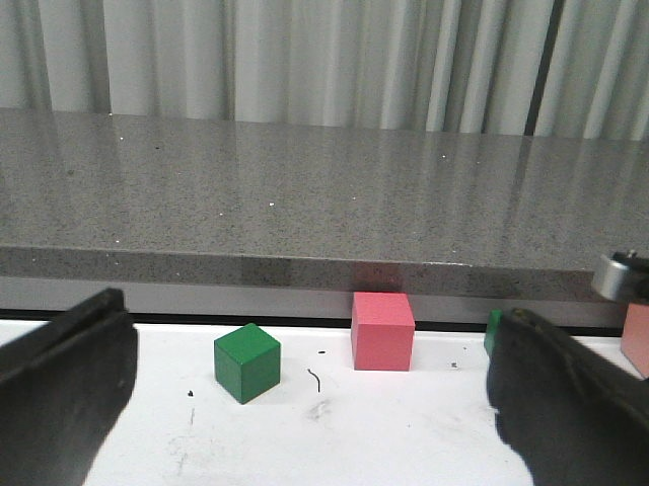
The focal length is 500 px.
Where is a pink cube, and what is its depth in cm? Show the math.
Position in the image: (381, 316)
Endpoints: (382, 293), (382, 370)
Apparent size = 370 - 293 = 77 px
Actual size ≈ 8.2 cm
Depth = focal length · actual size / apparent size = 500 · 8.2 / 77 = 53.2 cm
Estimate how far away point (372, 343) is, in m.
0.518
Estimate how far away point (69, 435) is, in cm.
7.8
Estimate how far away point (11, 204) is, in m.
0.649
